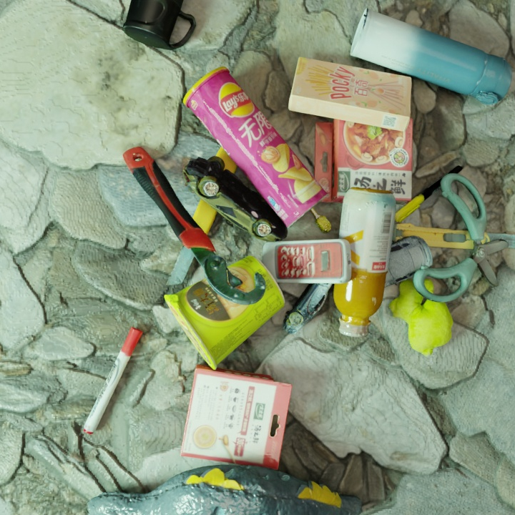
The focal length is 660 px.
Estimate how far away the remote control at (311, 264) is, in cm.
83.9
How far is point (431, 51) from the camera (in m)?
0.86
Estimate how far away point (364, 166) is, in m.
0.86
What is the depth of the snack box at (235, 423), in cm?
85.4
